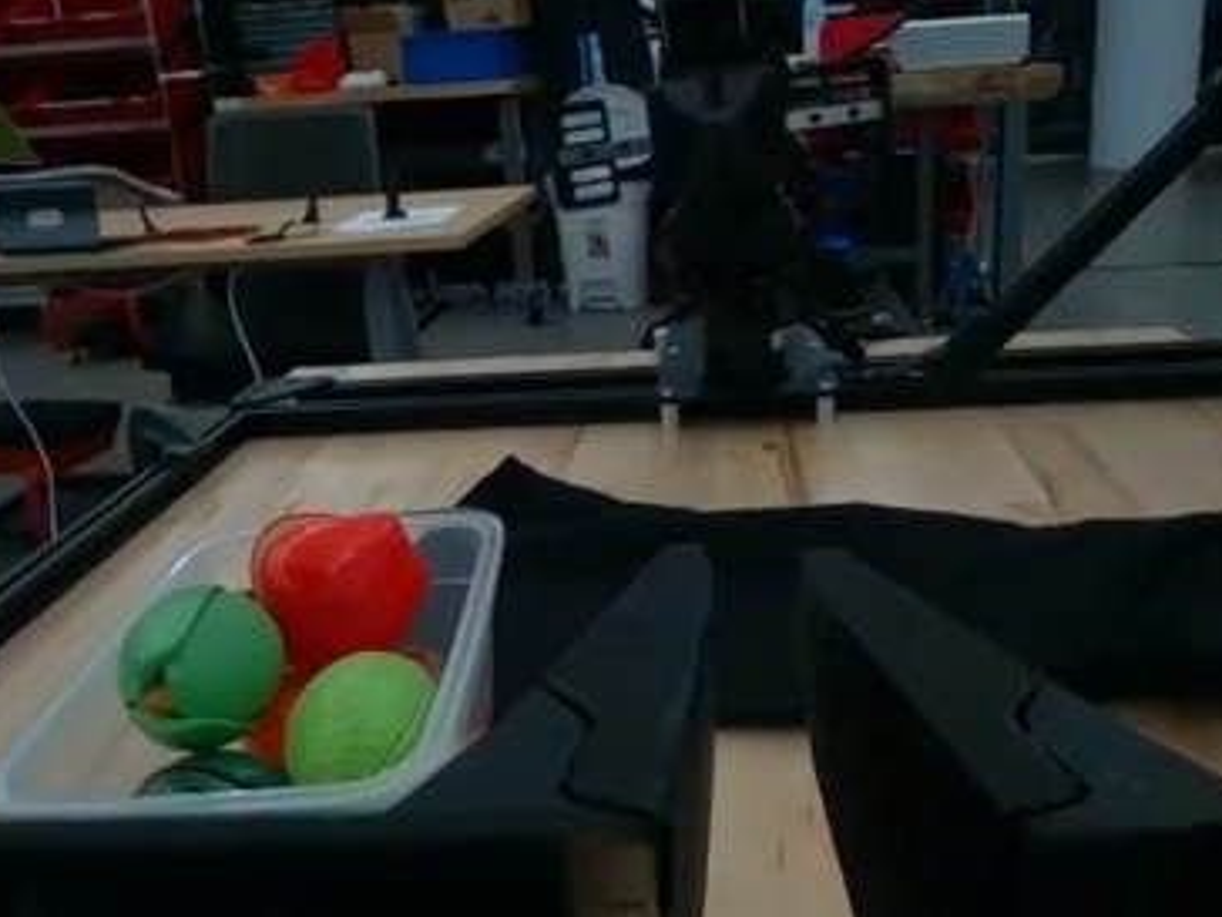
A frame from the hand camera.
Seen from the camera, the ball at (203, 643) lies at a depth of 33.3 centimeters.
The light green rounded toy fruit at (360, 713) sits 31.6 centimeters from the camera.
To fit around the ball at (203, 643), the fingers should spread 4.7 centimeters.
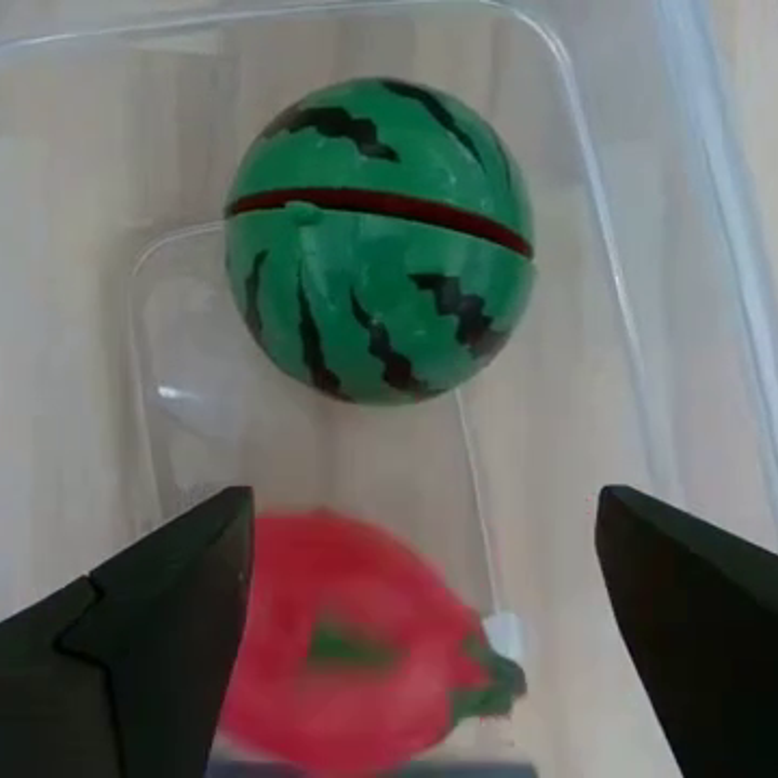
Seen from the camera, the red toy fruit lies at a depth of 13.9 centimeters.
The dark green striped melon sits 11.5 centimeters from the camera.
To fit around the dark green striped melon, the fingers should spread 5.5 centimeters.
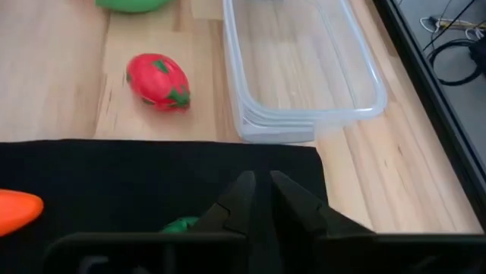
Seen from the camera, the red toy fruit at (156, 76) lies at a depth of 20.4 centimeters.
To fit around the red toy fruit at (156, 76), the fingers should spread 5.0 centimeters.
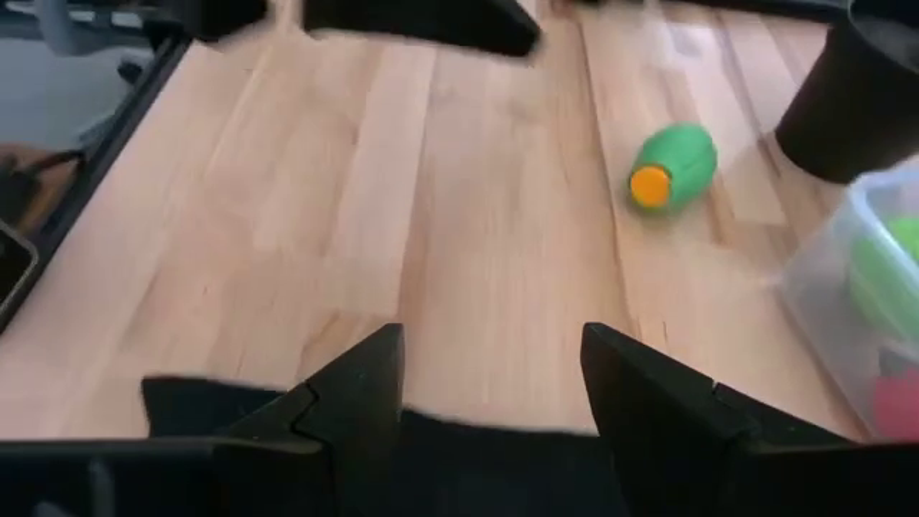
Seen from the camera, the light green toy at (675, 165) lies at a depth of 30.2 centimeters.
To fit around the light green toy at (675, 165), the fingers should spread 5.1 centimeters.
